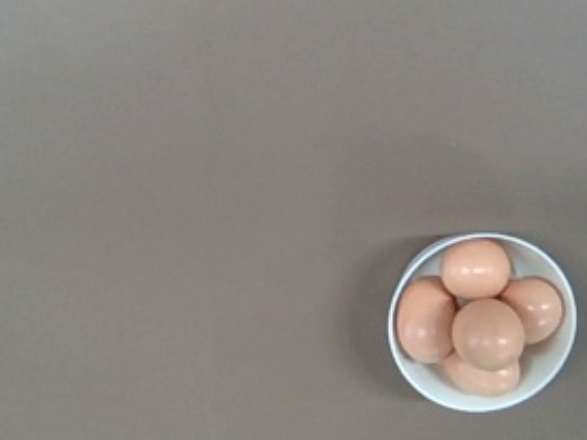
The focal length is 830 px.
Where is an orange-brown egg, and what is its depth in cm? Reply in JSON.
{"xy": [485, 332], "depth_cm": 49.2}
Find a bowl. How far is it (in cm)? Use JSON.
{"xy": [543, 359], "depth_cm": 52.9}
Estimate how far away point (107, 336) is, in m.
0.576
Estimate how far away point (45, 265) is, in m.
0.567
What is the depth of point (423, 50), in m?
0.535
